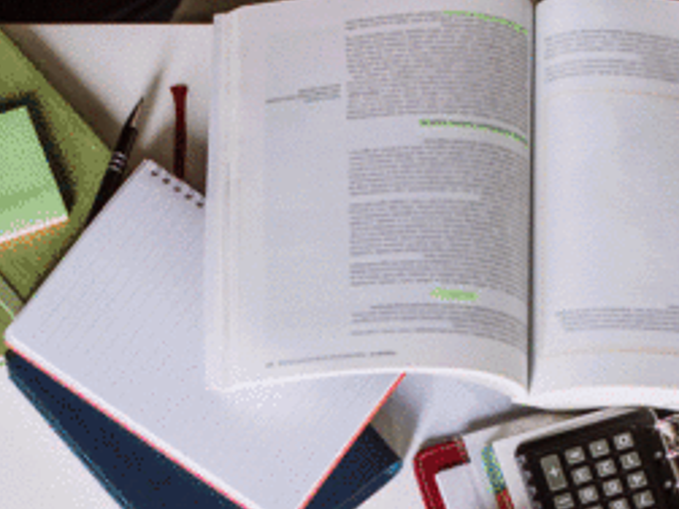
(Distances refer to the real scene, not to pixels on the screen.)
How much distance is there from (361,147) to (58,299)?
239mm

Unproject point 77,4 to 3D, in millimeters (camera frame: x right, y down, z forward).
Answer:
(-247, -234, 1381)

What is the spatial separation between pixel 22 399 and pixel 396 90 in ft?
1.14

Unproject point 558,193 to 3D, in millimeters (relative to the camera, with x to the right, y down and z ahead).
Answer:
(152, -42, 1027)

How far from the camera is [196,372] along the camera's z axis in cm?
102

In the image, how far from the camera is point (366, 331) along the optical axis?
0.98 metres

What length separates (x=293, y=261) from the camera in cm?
101

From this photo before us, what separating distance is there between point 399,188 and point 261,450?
0.67 ft

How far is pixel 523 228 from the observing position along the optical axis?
3.36 feet

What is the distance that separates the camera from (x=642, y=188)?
102 centimetres

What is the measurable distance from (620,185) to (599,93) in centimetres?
7

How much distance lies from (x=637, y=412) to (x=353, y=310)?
215 mm

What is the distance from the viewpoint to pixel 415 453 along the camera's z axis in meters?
1.06

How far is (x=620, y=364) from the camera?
99cm

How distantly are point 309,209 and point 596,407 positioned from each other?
0.82ft

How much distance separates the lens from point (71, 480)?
104 cm

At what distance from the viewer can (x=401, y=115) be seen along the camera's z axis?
103 centimetres

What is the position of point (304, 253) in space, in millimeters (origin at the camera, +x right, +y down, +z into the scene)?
(-24, -1, 1005)
